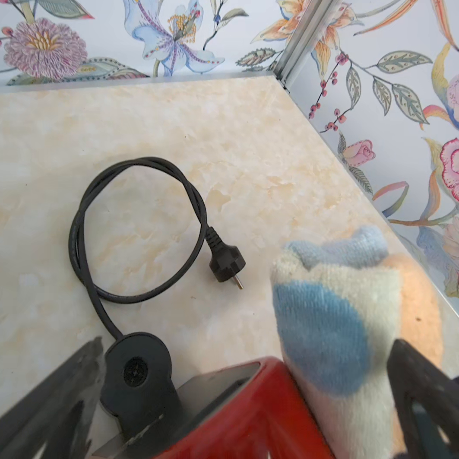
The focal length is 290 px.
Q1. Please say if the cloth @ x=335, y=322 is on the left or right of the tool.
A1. right

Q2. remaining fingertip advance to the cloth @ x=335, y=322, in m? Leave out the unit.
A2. 0.008

